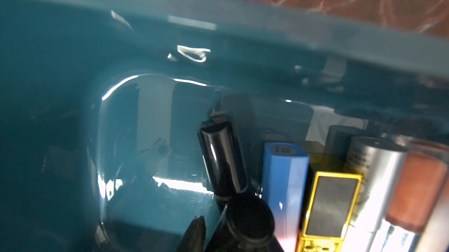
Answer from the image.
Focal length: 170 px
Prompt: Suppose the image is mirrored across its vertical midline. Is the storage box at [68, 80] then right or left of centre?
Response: Right.

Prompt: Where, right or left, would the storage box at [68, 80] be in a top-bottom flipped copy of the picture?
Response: Left.

